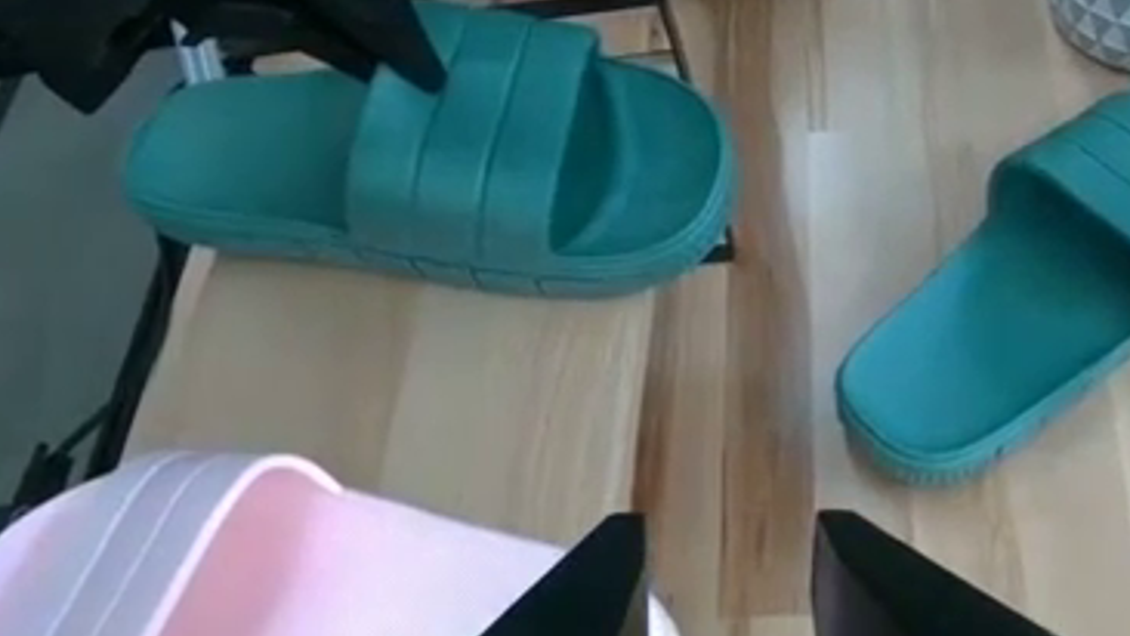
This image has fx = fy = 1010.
object width the teal slide @ (424, 149)	104 mm
measured depth of the teal slide @ (424, 149)	354 mm
